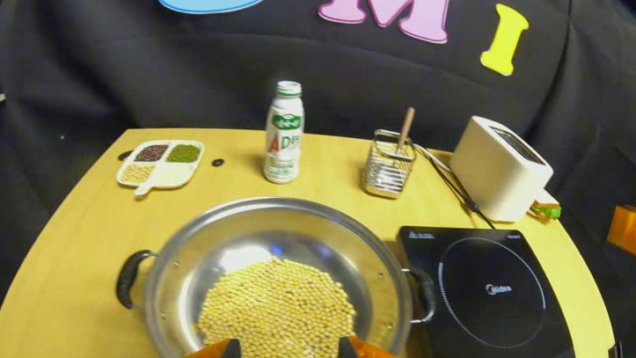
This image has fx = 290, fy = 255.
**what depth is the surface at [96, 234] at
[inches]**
Around 13.4 in.

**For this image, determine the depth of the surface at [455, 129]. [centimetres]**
Around 85.1 cm.

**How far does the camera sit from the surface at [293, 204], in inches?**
Around 14.6 in.

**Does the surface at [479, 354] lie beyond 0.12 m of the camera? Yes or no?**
Yes.

